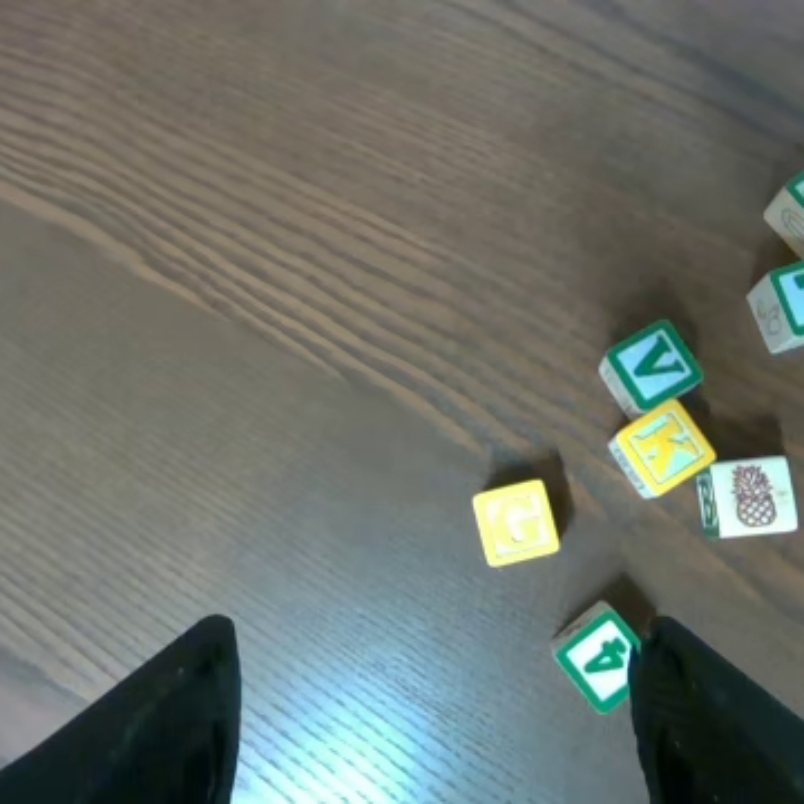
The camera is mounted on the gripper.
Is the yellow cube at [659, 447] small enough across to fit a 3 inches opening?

yep

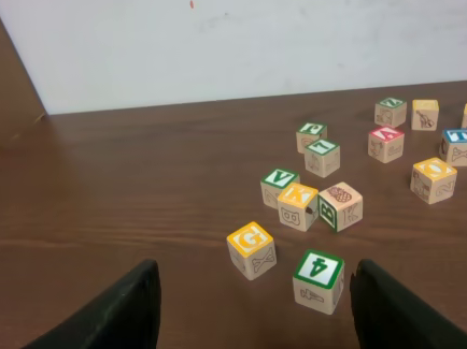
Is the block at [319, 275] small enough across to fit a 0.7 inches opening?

nope

